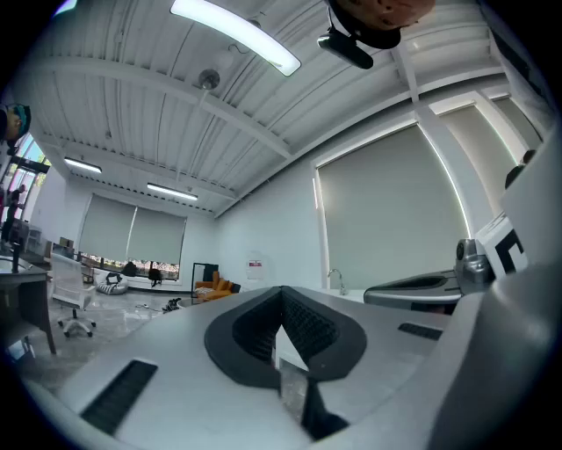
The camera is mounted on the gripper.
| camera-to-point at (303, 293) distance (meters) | 0.09 |
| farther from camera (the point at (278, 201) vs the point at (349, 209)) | point at (278, 201) |
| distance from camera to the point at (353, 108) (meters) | 1.19 |
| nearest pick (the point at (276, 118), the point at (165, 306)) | point at (276, 118) |
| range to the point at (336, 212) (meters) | 1.59 |
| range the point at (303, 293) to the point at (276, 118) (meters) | 1.98 |
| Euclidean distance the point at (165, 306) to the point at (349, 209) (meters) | 3.89 |
